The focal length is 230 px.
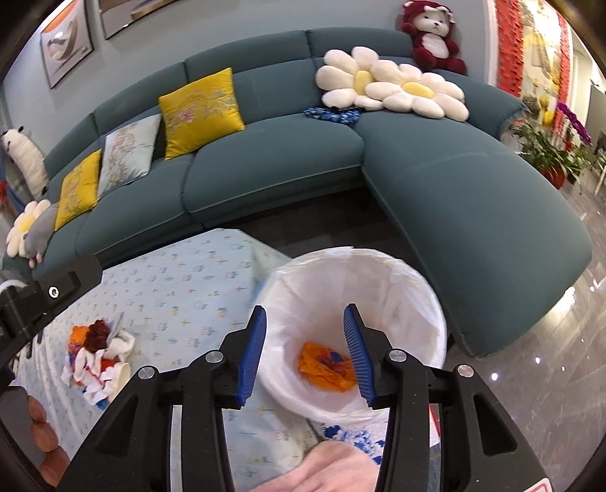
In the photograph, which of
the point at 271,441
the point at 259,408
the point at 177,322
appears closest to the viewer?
the point at 271,441

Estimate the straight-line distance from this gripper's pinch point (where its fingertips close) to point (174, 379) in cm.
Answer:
7.9

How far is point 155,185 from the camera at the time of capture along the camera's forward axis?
807 millimetres

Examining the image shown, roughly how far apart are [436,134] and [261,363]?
0.895 m

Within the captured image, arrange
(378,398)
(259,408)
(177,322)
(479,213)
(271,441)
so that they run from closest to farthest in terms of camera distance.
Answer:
(378,398) < (271,441) < (259,408) < (177,322) < (479,213)

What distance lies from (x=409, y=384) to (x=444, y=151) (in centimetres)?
77.8

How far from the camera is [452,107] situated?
0.771 metres

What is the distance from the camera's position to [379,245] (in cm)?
95.1

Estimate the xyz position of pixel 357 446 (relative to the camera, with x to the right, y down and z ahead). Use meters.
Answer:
(0.109, 0.397, 0.358)

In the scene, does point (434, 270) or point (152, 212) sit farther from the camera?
point (152, 212)

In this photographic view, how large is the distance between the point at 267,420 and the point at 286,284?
197 mm

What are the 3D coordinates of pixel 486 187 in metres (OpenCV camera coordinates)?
(0.496, -0.184, 0.478)

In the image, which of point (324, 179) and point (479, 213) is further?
point (324, 179)

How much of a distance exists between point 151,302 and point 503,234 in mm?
762

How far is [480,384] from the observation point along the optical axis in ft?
0.180

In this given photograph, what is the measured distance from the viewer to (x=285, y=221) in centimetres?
111.1

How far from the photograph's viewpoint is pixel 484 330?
34.1 centimetres

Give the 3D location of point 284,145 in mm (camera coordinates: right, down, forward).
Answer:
(-73, -400, 791)

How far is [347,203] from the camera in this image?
112.9 centimetres

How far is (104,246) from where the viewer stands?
0.755 m

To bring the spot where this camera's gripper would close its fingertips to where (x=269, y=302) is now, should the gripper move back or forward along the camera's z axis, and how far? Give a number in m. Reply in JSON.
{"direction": "forward", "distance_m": 0.193}

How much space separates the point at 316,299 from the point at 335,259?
0.094m

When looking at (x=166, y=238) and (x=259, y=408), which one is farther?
(x=166, y=238)

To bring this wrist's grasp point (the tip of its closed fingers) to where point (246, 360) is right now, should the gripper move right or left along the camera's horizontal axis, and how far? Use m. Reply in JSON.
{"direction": "left", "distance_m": 0.023}

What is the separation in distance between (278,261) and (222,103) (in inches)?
34.73

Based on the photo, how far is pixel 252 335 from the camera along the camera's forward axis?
96 mm

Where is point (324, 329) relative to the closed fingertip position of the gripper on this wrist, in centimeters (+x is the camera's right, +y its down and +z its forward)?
(3.8, 11.4, 32.5)
